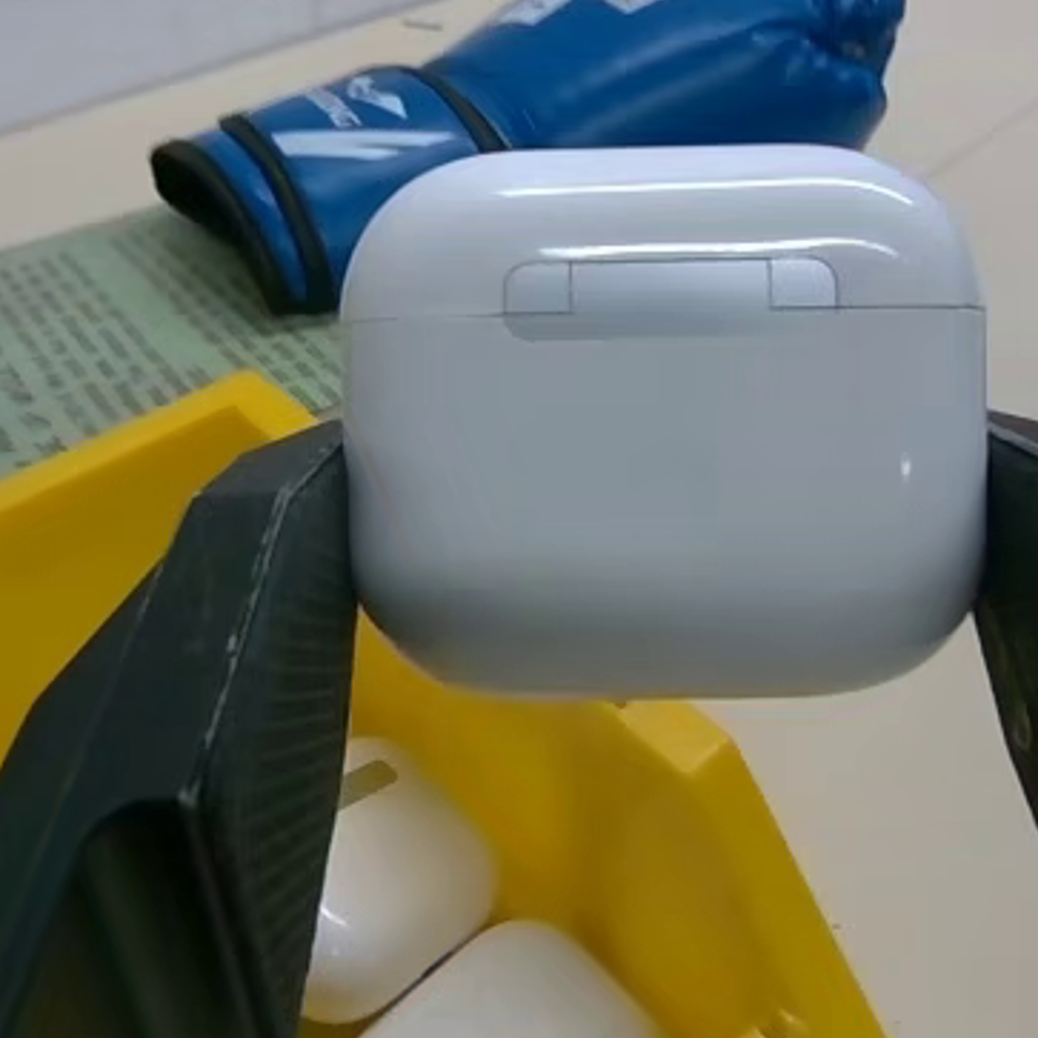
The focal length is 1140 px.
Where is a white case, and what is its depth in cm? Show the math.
Pixel: (664, 390)
Edge pixels: (347, 429), (985, 415)
Span in pixels = sqrt((985 - 347)**2 + (429 - 415)**2) = 638 px
True span ~ 5.0 cm
Depth = focal length * true span / span in pixels = 1140 * 5.0 / 638 = 8.9 cm
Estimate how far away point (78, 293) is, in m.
0.380
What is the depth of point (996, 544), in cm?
9.0
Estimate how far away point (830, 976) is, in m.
0.152
